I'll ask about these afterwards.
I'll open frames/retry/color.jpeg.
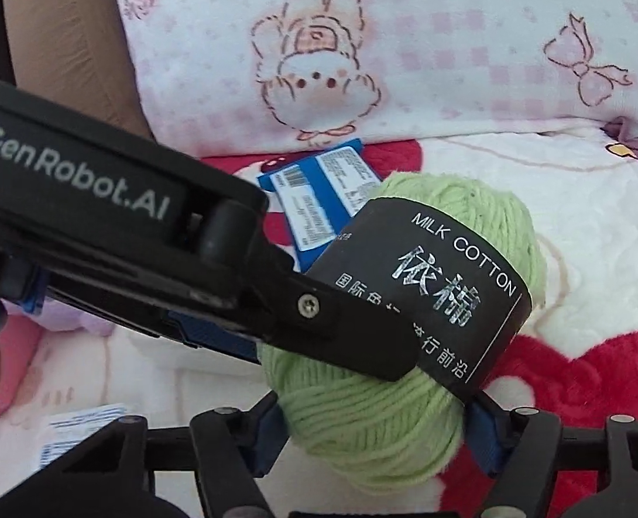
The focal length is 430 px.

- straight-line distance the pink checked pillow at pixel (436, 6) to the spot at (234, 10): 6.2 in.
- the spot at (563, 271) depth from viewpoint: 8.1 in.
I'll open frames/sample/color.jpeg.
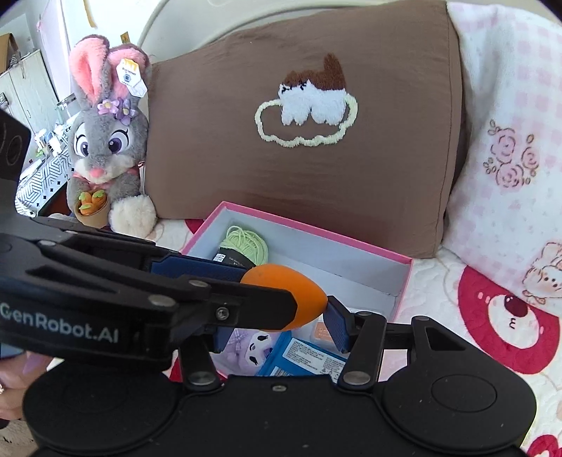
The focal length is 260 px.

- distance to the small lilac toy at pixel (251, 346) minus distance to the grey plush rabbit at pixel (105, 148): -4.4 in.
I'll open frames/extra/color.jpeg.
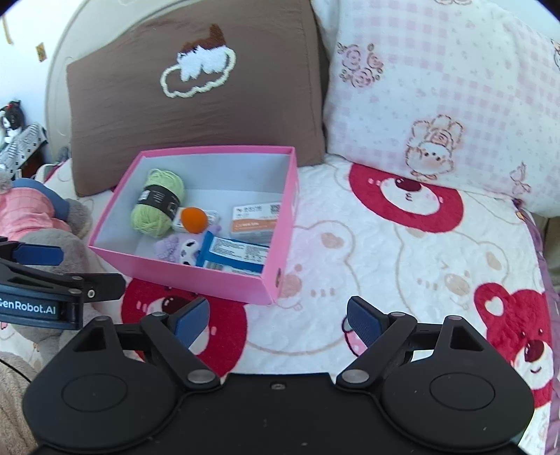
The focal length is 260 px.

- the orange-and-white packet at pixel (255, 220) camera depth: 15.4 in.
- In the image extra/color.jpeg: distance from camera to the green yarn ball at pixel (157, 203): 15.6 in.
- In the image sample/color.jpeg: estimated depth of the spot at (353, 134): 10.9 in.
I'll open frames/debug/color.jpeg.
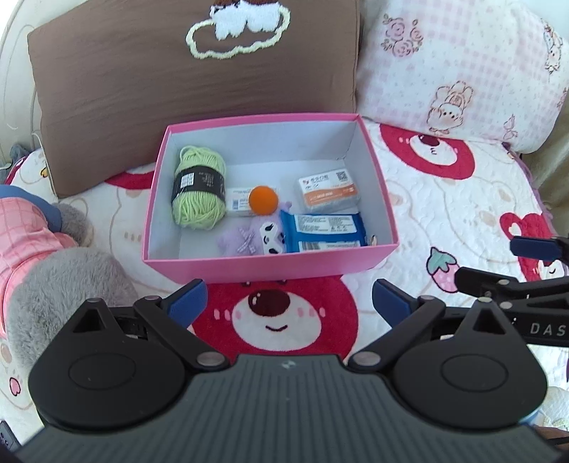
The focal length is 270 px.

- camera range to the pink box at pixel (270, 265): 11.5 in.
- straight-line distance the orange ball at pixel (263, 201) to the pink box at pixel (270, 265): 3.8 in.
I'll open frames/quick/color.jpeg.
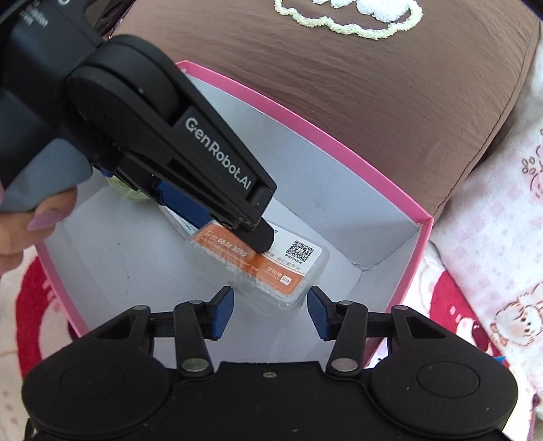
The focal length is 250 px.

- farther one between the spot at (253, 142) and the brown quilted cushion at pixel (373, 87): The spot at (253, 142).
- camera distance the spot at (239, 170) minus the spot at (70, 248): -3.4 in.
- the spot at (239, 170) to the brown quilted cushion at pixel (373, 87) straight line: 6.9 in.
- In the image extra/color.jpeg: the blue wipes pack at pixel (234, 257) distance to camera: 14.5 in.
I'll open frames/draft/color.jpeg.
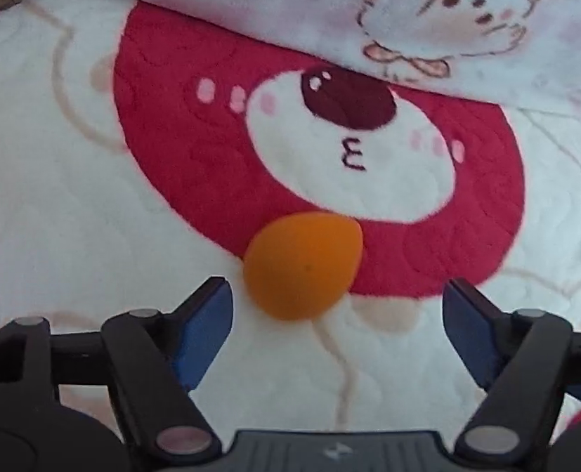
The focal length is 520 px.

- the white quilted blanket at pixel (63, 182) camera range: 7.4 in.
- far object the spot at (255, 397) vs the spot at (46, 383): The spot at (255, 397).
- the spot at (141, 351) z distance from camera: 3.5 in.
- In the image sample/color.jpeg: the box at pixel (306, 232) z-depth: 13.1 in.
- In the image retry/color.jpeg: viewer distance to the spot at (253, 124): 14.7 in.
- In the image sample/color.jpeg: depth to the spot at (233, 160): 15.6 in.
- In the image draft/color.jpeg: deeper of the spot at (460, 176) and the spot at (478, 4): The spot at (460, 176).
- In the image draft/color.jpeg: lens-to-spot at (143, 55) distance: 8.3 in.
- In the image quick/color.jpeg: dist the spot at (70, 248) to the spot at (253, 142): 8.5 in.
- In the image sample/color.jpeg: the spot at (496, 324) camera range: 10.5 in.
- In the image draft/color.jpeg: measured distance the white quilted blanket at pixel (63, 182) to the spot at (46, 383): 5.3 in.
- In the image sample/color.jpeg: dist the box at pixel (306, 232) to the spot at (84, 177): 19.7 in.
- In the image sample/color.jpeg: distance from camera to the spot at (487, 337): 10.3 in.
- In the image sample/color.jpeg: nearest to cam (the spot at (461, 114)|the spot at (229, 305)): The spot at (229, 305).
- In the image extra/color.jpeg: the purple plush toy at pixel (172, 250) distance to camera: 14.7 in.
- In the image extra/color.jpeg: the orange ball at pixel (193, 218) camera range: 15.0 in.
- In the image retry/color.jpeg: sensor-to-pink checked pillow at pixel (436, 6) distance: 10.8 in.
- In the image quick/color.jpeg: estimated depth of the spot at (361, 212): 8.4 in.
